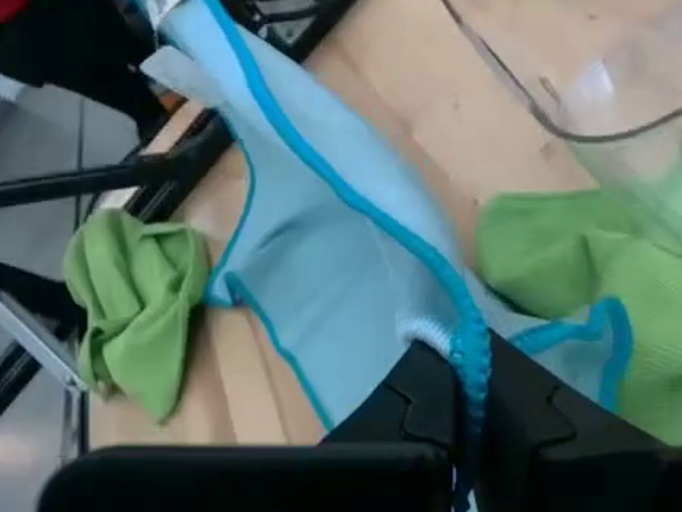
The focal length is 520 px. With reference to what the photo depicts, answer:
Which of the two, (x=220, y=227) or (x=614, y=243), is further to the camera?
(x=220, y=227)

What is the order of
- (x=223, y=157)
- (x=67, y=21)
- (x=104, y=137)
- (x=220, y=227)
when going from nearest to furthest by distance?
(x=220, y=227)
(x=223, y=157)
(x=67, y=21)
(x=104, y=137)

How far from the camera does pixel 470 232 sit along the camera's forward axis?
0.309 meters

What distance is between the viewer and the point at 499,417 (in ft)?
0.228

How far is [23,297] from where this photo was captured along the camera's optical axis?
59.9 cm

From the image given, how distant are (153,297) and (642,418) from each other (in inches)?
16.22

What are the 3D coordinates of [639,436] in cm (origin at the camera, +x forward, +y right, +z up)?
(5.7, 3.5, -2.1)

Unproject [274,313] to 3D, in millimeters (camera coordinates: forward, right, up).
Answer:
(403, -49, -44)

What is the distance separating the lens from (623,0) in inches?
11.71

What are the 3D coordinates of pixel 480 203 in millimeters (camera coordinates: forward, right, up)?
(313, 87, 33)

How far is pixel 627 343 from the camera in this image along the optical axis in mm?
190

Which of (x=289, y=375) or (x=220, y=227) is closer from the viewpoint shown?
(x=289, y=375)

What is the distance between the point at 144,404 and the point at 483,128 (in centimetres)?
35.5

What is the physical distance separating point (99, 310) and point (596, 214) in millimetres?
473

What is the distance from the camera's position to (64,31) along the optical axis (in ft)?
5.218

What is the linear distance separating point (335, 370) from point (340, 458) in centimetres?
30.8

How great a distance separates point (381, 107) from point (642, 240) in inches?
10.01

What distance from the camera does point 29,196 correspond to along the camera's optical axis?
0.534 meters

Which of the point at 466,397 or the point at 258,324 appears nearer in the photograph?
the point at 466,397

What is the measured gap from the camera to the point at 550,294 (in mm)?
240

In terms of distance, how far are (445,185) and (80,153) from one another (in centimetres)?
383.4

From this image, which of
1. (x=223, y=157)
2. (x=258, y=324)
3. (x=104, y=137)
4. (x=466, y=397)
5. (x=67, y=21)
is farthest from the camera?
(x=104, y=137)

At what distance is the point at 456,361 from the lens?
3.28 inches
